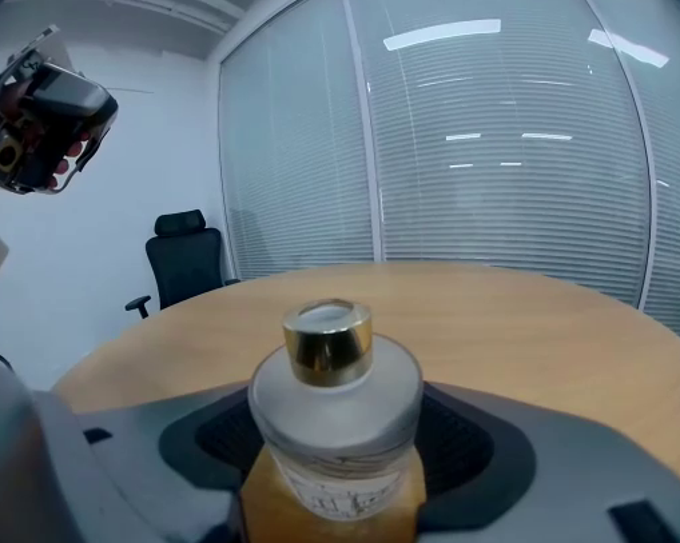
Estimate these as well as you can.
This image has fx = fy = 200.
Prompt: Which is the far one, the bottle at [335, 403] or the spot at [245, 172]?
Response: the spot at [245, 172]

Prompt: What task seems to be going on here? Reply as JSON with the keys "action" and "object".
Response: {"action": "grasping or holding with the gripper", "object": "bottle"}

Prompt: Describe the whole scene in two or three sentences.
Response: A frosted bottle with a shiny gold collar sits between the jaws of a gripper, in front of a large rounded wooden table. Behind the table are an empty office chair, a white wall and tall glass panels with blinds. At the upper left, another device is partly in view, with what look like fingers around it.

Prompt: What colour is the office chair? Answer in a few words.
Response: Black.

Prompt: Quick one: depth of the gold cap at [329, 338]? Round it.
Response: 0.06 m

